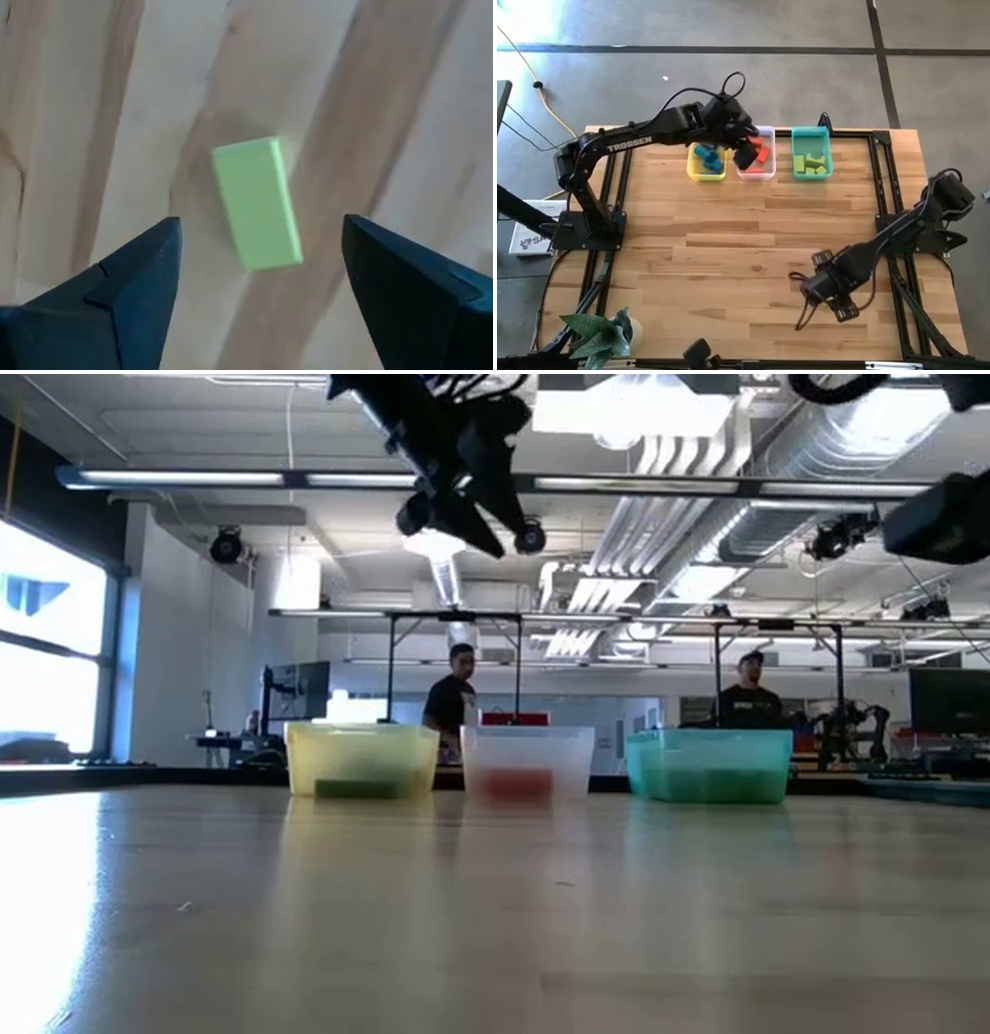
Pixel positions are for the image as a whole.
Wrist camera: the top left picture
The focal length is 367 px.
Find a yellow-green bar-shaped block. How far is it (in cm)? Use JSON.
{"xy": [256, 202], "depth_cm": 18.1}
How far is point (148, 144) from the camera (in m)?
0.181
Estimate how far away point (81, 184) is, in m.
0.192
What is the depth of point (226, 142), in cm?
17.5
